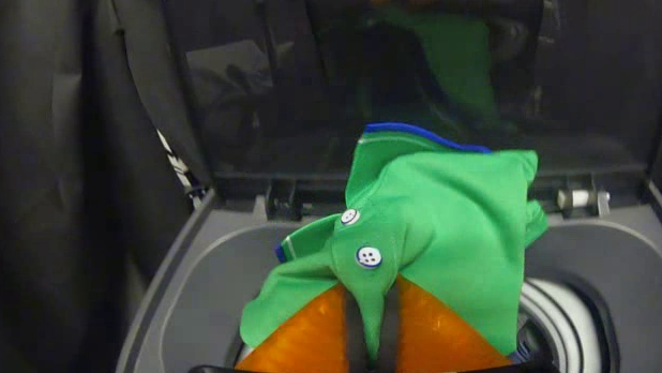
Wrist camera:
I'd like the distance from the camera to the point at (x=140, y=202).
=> 72.7 centimeters
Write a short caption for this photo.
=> A gripper with orange fingers holds a green garment with white buttons above an open top-loading washing machine.
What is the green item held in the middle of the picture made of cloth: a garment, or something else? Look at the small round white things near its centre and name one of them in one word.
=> Button
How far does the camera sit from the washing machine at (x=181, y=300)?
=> 20.7 centimeters
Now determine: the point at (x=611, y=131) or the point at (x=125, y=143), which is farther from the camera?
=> The point at (x=125, y=143)
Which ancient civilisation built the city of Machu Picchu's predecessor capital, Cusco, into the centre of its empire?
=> The Inca civilisation made Cusco the centre of its empire.
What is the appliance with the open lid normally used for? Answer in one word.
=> Washing
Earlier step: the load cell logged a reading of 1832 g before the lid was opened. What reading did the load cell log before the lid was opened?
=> 1832 g
